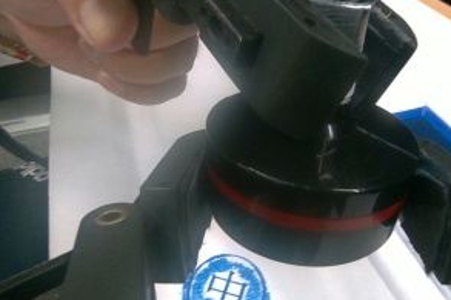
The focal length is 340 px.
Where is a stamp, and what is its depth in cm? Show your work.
Position in the image: (227, 297)
Endpoints: (183, 291), (267, 291)
Size in the image = 267 − 183 = 84 px
Physical size ≈ 4.2 cm
Depth = focal length × physical size / size in the image = 340 × 4.2 / 84 = 17.0 cm
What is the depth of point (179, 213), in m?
0.070
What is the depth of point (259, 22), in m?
0.065
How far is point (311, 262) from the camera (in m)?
0.080
